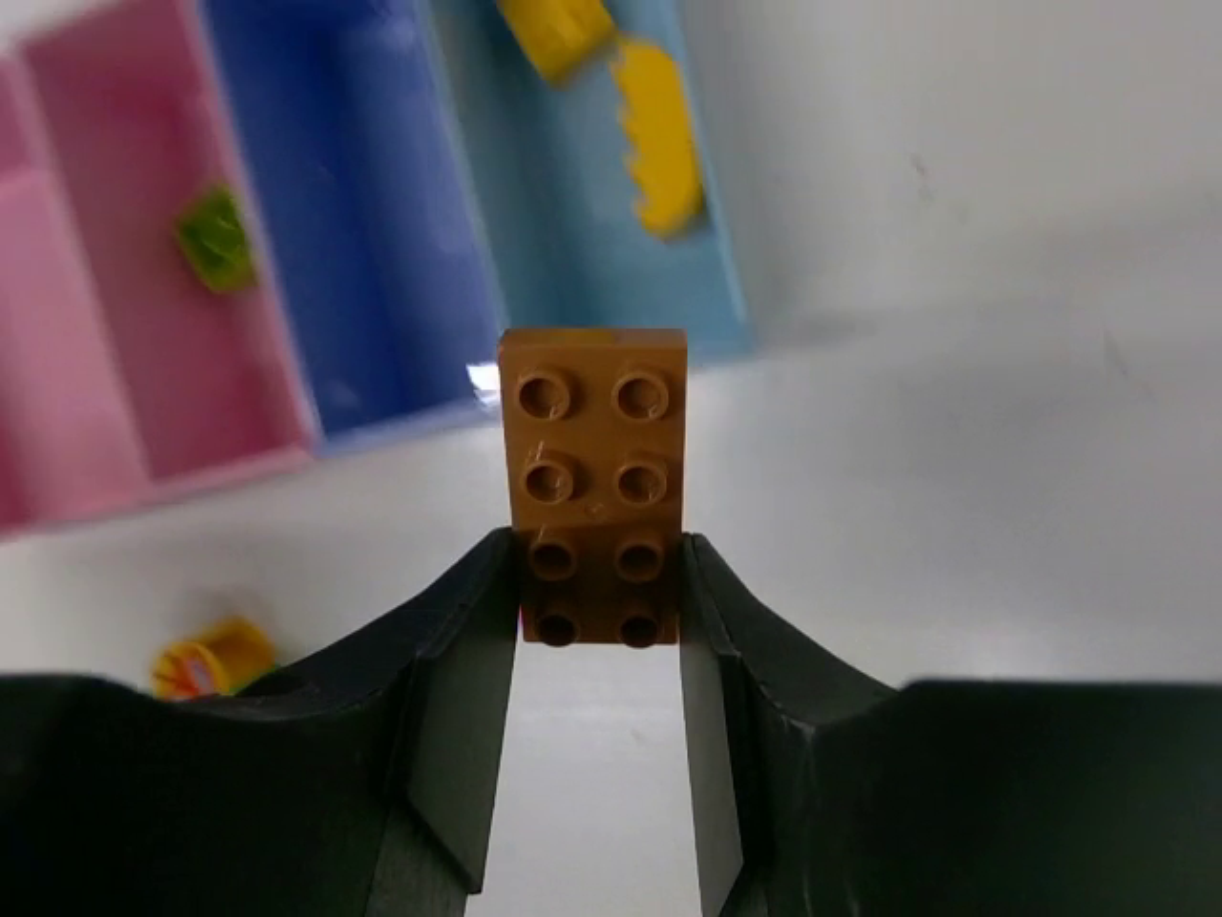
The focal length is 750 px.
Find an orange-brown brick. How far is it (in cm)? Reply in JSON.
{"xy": [594, 449], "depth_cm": 12.9}
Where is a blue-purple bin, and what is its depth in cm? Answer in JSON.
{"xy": [354, 251], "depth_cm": 29.6}
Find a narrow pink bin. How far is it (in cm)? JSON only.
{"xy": [115, 365], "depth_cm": 26.6}
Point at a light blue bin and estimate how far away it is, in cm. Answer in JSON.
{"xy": [556, 213], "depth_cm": 29.1}
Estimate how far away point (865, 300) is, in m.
0.27
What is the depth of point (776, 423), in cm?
28.6
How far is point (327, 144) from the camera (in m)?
0.29
